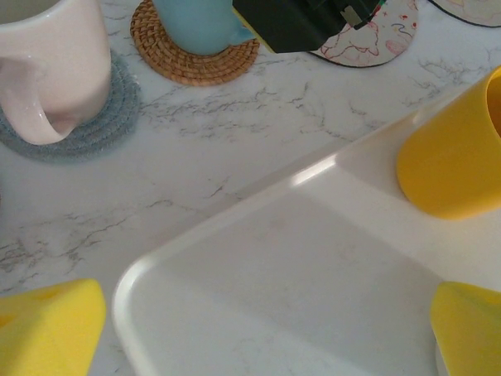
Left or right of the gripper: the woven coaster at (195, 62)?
left
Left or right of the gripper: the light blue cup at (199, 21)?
left
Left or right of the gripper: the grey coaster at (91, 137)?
left
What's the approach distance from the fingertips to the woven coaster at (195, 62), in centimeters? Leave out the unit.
21.8
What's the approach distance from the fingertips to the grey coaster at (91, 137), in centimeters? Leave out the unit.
15.2
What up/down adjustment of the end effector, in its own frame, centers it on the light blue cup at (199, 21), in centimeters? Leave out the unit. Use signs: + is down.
-6.9
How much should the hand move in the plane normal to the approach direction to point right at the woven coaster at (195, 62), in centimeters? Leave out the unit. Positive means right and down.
-6.2, -3.8
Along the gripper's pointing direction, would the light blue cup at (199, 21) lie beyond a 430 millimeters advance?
Nope.
